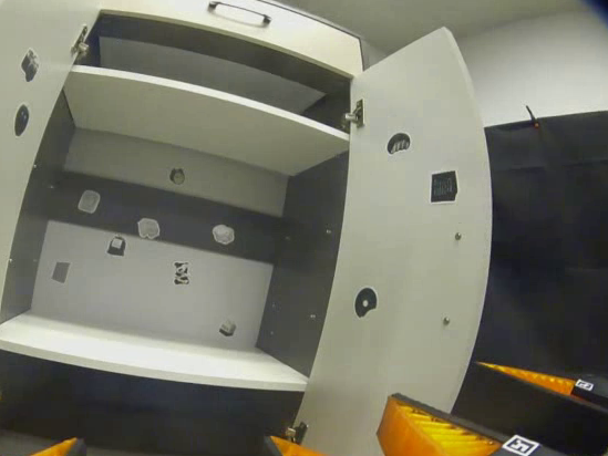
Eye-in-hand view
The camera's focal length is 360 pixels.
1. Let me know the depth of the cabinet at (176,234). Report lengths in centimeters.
70.8
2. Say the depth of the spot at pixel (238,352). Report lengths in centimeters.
64.7
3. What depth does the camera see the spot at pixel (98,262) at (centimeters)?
61.6
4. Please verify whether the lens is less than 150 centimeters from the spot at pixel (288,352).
yes
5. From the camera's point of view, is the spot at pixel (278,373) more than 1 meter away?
no
